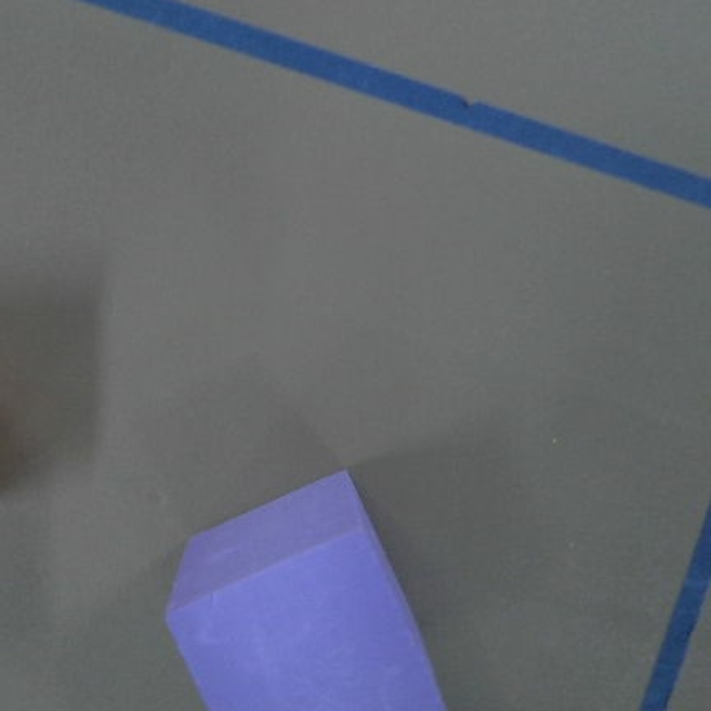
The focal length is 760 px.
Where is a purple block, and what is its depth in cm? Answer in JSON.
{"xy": [288, 616], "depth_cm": 20.9}
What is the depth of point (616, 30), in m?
0.263
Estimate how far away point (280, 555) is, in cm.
21.3
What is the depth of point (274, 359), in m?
0.264
